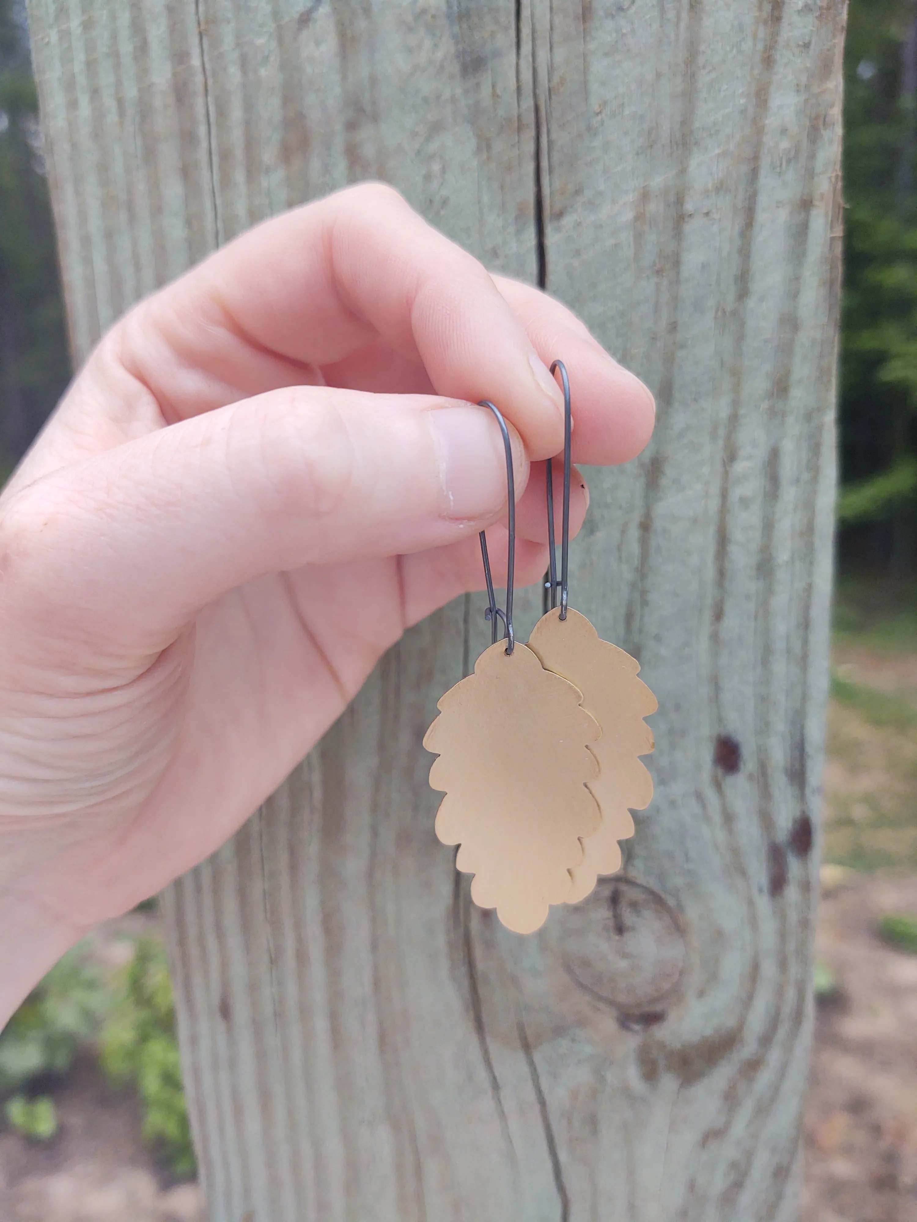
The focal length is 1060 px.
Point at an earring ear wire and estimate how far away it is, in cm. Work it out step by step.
Pixel: (564, 537)
Edges: (561, 361), (561, 617)
Size in pixels = 617 - 361 = 256 px
Physical size ≈ 3.7 cm
Distance = focal length * physical size / size in pixels = 1060 * 3.7 / 256 = 15.3 cm
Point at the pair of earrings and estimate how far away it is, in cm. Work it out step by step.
Pixel: (541, 742)
Edges: (526, 933), (555, 361)
Size in pixels = sqrt((555 - 526)^2 + (933 - 361)^2) = 573 px
Physical size ≈ 8.1 cm
Distance = focal length * physical size / size in pixels = 1060 * 8.1 / 573 = 15.0 cm
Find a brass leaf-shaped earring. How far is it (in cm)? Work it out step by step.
Pixel: (598, 691)
Edges: (554, 364), (620, 863)
Size in pixels = sqrt((620 - 554)^2 + (863 - 364)^2) = 503 px
Physical size ≈ 7.2 cm
Distance = focal length * physical size / size in pixels = 1060 * 7.2 / 503 = 15.2 cm
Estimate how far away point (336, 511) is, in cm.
13.0
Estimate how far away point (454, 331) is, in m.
0.140
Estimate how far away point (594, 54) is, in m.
0.156
